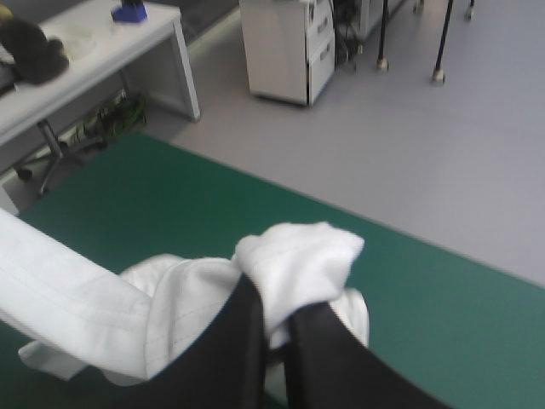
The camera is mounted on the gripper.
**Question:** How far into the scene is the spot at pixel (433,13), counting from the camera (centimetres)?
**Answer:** 349 cm

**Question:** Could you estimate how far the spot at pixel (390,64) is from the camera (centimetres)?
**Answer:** 300 cm

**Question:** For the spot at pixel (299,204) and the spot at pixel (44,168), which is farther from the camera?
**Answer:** The spot at pixel (44,168)

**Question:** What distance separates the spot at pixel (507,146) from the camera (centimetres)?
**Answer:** 226 cm

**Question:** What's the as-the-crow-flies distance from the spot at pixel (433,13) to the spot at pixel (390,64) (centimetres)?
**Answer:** 88 cm

